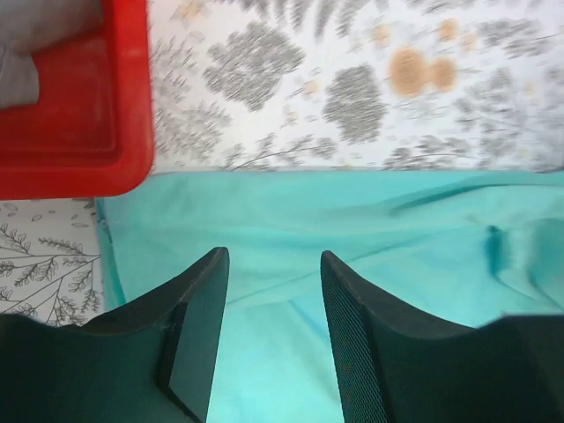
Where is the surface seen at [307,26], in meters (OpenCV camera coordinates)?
(0.017, -0.096, 0.176)

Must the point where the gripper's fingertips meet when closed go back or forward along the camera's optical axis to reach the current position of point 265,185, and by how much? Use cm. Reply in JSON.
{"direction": "forward", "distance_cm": 4.5}

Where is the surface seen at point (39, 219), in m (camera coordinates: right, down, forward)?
(-0.112, 0.002, 0.163)

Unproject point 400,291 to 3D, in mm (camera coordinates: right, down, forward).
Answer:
(89, 55, 246)

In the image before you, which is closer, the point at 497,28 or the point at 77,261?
the point at 77,261

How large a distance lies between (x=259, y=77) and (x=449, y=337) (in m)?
0.162

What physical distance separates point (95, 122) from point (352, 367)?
0.146 metres

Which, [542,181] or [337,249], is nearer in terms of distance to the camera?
[337,249]

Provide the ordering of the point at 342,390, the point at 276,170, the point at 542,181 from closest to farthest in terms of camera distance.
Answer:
the point at 342,390 < the point at 276,170 < the point at 542,181

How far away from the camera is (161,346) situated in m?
0.065

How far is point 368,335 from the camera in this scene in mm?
70

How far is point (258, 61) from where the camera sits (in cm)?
17.4

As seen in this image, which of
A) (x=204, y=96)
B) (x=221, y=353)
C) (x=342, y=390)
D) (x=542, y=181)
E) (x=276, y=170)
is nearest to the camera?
(x=342, y=390)

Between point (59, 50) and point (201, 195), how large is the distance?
0.288 ft

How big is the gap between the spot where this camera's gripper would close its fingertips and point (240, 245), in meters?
0.053

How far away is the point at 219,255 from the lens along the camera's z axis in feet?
0.438

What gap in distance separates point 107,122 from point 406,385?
0.157 m

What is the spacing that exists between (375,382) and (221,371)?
179 mm

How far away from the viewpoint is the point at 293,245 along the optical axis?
21.0 centimetres

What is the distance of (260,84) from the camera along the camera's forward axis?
17.7cm

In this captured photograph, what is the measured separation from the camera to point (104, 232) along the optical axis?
0.571 ft

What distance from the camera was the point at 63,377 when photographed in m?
0.041

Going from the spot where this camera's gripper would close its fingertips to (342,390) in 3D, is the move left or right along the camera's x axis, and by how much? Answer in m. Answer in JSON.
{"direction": "right", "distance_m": 0.021}

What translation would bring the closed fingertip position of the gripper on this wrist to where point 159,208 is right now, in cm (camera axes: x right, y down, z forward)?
(-5.8, -2.1, 3.0)

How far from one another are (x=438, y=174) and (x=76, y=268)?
0.731 feet

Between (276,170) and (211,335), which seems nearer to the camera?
(211,335)

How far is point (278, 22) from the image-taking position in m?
0.171
